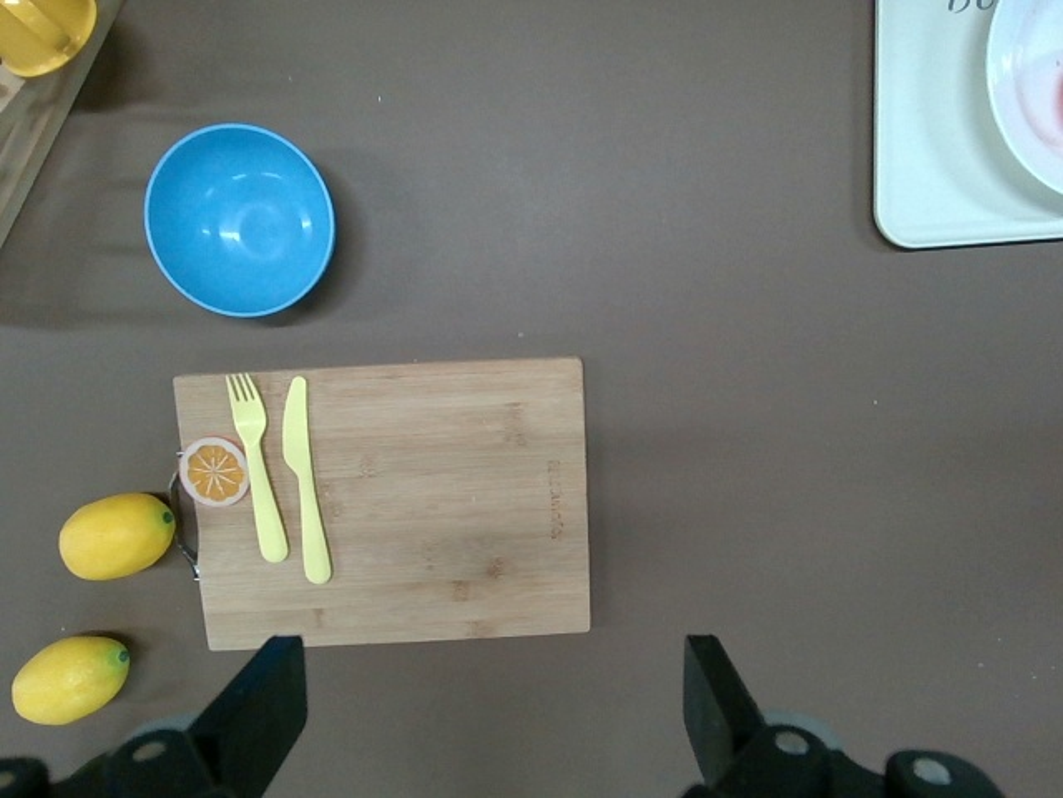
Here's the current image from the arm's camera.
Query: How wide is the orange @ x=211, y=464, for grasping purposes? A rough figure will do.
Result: 5 cm or so.
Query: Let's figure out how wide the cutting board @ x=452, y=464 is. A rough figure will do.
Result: About 32 cm across.
